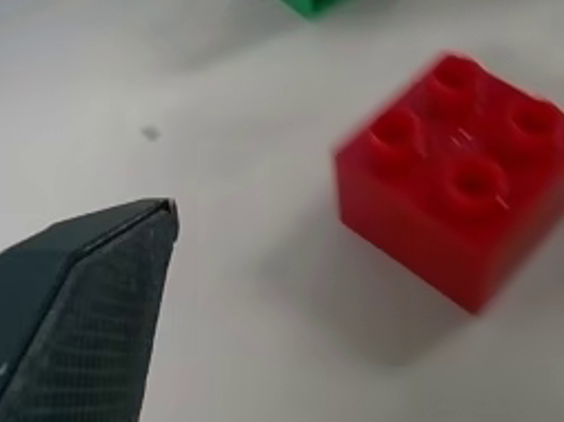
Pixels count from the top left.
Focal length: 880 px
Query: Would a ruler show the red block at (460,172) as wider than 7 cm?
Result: no
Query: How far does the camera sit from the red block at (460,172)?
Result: roughly 13.8 cm
